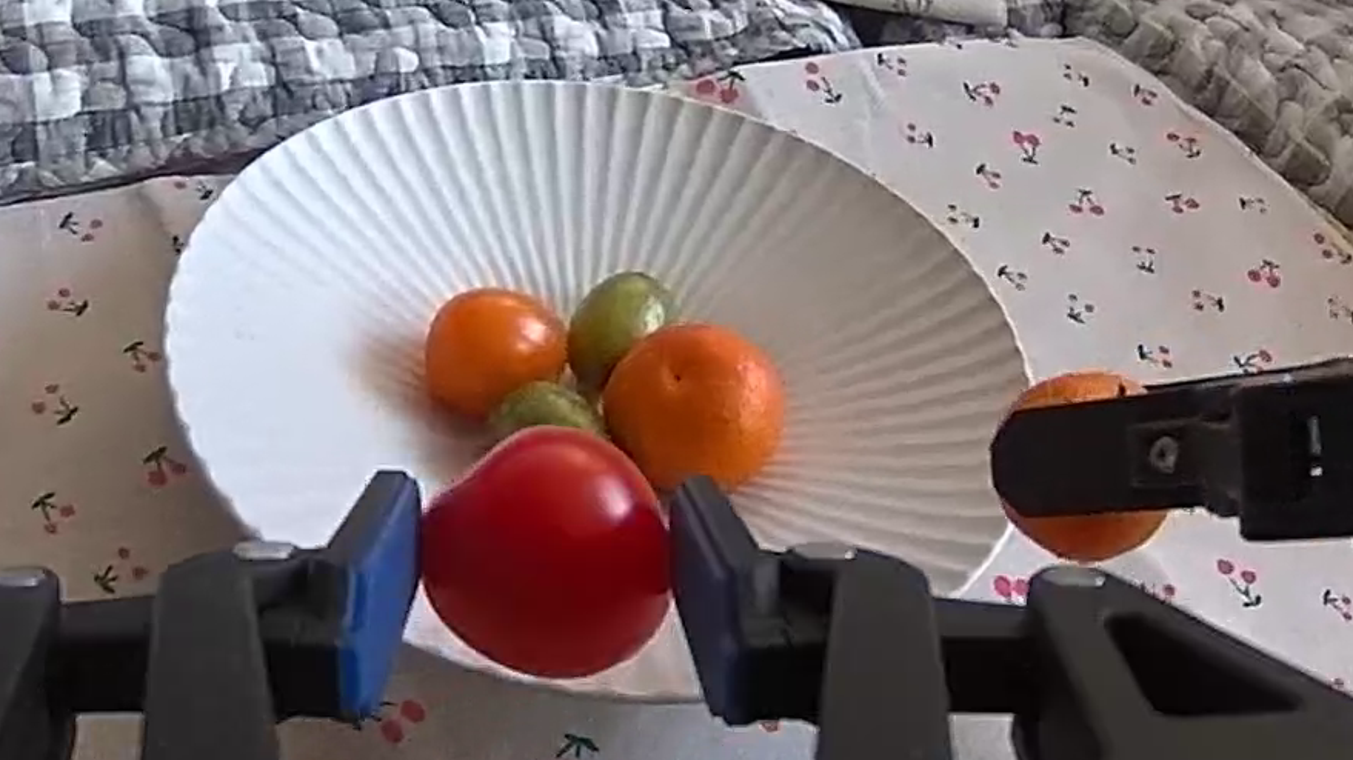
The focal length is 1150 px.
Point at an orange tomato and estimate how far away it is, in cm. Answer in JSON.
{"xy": [488, 337], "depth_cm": 28.3}
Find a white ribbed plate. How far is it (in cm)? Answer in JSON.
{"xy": [317, 268], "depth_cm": 30.1}
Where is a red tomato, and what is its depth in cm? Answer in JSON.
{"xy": [548, 559], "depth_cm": 14.1}
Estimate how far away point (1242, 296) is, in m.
0.369
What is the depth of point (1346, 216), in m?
0.403
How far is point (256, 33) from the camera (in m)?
0.377
